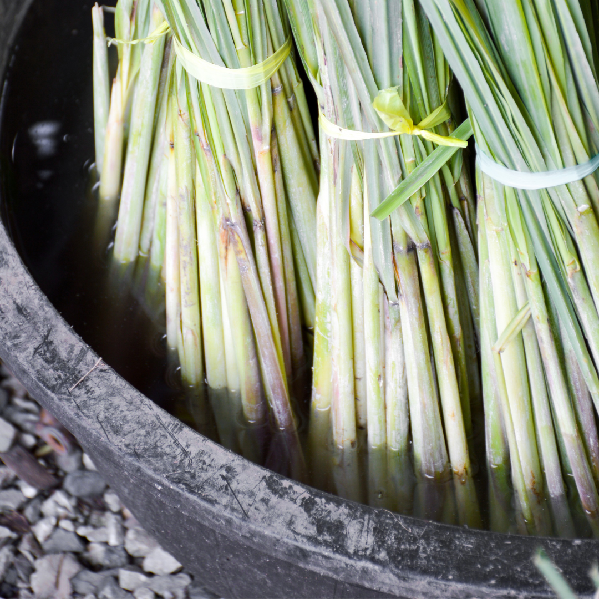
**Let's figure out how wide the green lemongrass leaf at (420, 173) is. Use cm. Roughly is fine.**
1 centimeter

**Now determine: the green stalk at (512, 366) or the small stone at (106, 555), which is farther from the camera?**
the small stone

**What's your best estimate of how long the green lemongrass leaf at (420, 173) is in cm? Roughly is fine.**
9 centimeters

